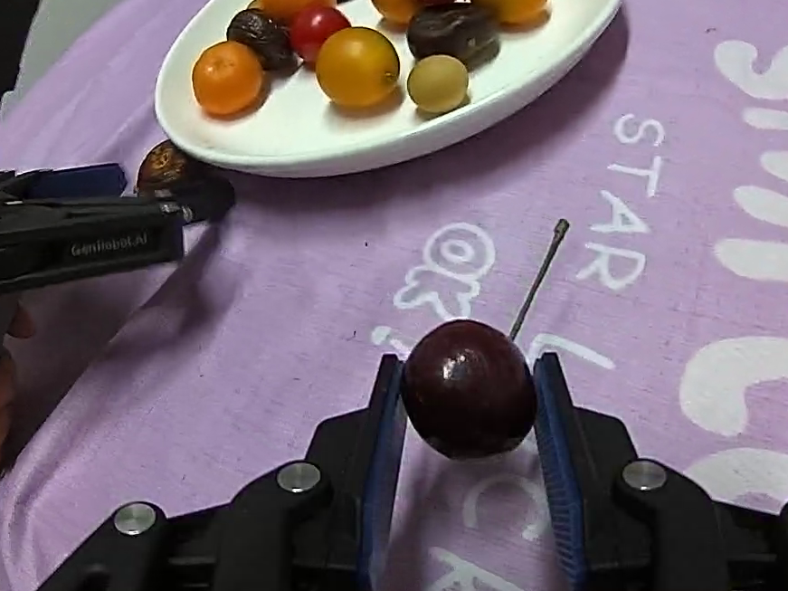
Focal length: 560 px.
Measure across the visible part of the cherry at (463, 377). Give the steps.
Actual size ≈ 3.0 cm
Edge pixels: (449, 320), (484, 457)
Size in pixels = √((484 - 449)² + (457 - 320)²) = 141 px
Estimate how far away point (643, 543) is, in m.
0.064
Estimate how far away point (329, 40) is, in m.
0.228
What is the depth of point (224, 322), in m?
0.194
